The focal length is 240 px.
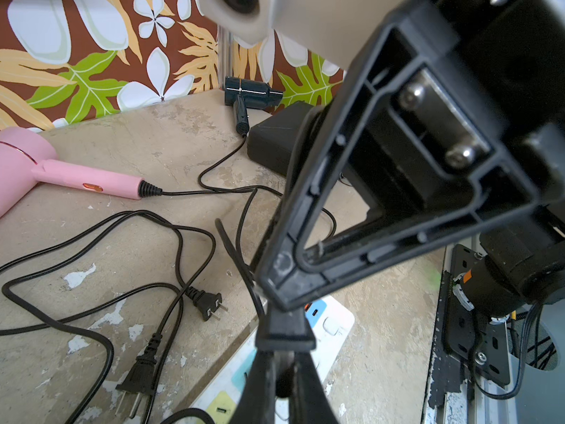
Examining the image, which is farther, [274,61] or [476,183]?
[274,61]

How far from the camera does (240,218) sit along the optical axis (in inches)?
15.03

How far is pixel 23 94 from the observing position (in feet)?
1.425

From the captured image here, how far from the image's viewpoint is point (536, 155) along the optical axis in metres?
0.061

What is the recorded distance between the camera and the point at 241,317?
0.277 metres

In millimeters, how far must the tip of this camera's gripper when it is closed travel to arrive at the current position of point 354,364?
215

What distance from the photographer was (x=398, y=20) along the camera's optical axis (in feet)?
0.195

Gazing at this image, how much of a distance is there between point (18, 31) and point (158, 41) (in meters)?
0.255

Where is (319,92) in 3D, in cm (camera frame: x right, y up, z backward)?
(10.0, 30.5, -64.1)

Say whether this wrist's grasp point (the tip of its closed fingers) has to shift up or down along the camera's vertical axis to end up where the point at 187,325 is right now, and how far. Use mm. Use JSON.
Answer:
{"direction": "down", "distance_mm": 66}

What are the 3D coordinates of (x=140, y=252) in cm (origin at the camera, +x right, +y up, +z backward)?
(-18.4, -4.9, -31.1)

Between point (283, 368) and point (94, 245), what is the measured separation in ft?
1.090

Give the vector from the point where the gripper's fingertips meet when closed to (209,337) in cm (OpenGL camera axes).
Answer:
(-7.9, -7.7, -16.1)

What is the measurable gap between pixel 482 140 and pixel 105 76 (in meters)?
0.694

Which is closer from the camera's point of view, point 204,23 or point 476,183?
point 476,183

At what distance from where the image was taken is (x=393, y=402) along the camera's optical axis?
0.807ft

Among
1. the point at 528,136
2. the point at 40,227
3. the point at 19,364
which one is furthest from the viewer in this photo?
the point at 40,227

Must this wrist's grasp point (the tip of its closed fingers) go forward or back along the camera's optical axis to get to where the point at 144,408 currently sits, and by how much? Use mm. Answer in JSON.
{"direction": "forward", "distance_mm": 114}

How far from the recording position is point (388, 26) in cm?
5.9

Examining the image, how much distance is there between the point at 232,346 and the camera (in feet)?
0.836

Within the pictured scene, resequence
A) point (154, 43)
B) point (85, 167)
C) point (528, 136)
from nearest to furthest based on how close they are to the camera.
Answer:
1. point (528, 136)
2. point (85, 167)
3. point (154, 43)

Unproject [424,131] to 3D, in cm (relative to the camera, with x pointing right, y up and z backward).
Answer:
(4.2, 2.2, -6.9)

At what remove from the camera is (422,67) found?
61 mm

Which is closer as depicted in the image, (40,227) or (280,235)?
(280,235)

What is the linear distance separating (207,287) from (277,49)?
62.7 cm

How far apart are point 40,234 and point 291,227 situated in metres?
0.387

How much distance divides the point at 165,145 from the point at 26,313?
13.01 inches
